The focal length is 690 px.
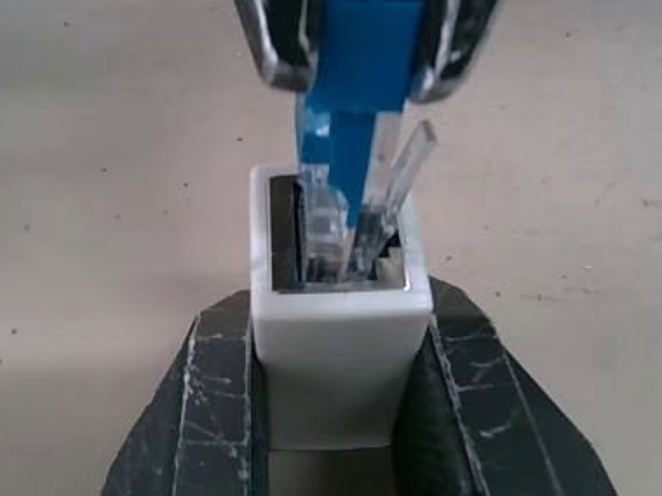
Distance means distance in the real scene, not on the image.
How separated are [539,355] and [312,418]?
3.6 centimetres

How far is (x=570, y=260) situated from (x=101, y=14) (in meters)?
0.105

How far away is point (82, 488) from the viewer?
0.281ft

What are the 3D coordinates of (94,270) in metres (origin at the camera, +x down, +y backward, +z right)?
(0.004, -0.106, -0.037)

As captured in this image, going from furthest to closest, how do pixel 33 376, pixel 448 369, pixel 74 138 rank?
1. pixel 74 138
2. pixel 33 376
3. pixel 448 369

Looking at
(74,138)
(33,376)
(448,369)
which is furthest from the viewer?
(74,138)

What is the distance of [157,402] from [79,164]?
0.211ft

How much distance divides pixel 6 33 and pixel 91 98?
0.101 feet

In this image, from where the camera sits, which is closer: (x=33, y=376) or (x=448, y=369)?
(x=448, y=369)

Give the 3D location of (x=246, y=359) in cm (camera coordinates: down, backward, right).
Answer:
(1.2, -7.4, -0.9)

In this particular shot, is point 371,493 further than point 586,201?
No

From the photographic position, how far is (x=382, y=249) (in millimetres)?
80

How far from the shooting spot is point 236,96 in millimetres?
129

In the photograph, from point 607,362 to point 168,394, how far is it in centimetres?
6.3

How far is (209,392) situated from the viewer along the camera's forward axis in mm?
69

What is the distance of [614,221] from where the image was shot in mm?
115

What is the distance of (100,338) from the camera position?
0.323 ft

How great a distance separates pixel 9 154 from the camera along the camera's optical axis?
120 mm

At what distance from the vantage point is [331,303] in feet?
0.239

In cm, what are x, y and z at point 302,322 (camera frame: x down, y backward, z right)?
(0.8, -7.2, -0.3)

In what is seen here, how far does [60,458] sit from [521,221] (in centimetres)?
7.9

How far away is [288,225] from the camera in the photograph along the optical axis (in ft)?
0.268

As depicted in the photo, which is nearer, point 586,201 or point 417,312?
point 417,312
